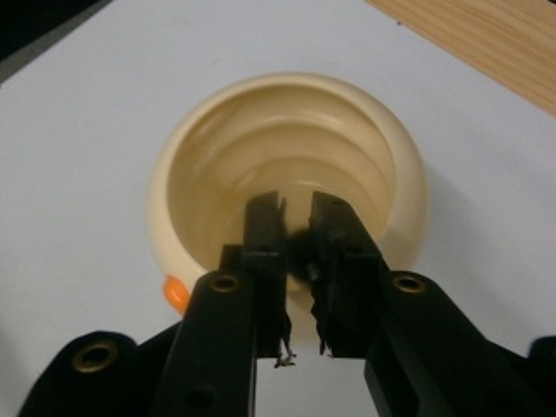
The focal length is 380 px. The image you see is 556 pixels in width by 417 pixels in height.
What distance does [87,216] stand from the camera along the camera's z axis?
24.1 cm

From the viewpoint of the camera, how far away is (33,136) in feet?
0.889

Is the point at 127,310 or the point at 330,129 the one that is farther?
the point at 127,310

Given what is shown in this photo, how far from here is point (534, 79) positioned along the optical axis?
0.263 meters

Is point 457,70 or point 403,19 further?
point 403,19

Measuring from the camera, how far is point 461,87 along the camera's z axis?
9.59 inches

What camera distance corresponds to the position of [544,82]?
0.261 metres

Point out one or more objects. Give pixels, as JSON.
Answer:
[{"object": "cup", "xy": [284, 178]}]

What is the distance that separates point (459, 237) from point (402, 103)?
0.300 feet

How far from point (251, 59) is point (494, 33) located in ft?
0.576

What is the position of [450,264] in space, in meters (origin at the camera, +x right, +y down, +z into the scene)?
(0.091, 0.030, 0.205)

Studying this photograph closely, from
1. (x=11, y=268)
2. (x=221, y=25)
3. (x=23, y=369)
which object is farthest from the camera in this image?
(x=221, y=25)

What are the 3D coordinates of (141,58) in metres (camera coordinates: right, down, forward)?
(-0.106, -0.117, 0.286)

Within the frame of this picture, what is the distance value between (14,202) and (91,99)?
0.093m

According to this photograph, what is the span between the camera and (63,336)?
0.215 meters

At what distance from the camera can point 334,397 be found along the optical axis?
188 millimetres

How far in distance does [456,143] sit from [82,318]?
246mm

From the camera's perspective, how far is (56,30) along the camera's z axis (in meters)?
1.110
